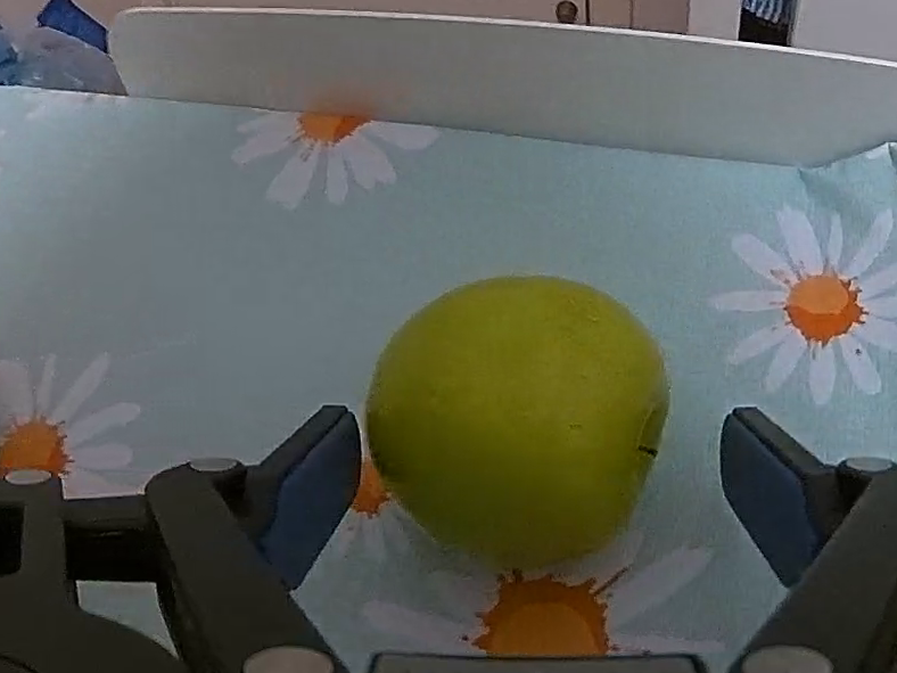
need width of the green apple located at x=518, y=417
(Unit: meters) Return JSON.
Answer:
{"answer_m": 0.05}
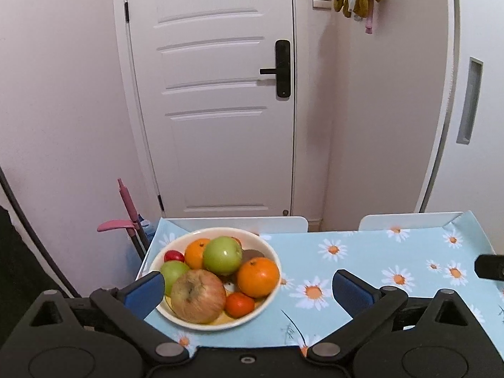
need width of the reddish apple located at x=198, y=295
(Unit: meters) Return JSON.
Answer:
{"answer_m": 0.07}
